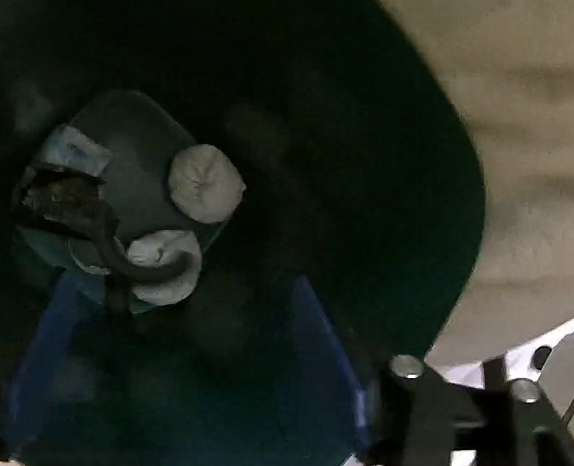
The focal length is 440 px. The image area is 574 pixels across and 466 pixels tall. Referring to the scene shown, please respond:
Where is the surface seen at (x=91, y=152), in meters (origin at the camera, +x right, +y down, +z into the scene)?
(-0.152, -0.061, 0.316)

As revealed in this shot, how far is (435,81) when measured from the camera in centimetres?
18.5

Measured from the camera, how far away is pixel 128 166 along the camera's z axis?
1.095ft

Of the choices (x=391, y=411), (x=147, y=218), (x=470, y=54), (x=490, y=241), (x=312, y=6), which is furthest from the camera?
(x=147, y=218)

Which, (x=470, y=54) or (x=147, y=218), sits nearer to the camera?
(x=470, y=54)

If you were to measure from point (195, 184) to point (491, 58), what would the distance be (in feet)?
0.843

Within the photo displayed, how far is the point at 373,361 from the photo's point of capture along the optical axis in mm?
98

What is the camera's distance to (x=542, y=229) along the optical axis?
18.7 cm

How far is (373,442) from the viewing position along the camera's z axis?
0.079 meters

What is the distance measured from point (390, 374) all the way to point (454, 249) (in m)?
0.141

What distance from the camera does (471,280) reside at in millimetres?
216

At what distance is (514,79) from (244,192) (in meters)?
0.251

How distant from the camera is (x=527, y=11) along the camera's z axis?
5.02 inches

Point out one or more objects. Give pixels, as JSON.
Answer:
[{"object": "dark scrap", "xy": [61, 204]}]

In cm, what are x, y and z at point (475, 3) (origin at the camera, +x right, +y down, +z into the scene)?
(7.5, -7.9, 13.7)

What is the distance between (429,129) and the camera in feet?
0.679

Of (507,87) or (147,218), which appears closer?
(507,87)

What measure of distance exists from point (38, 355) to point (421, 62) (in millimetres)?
184
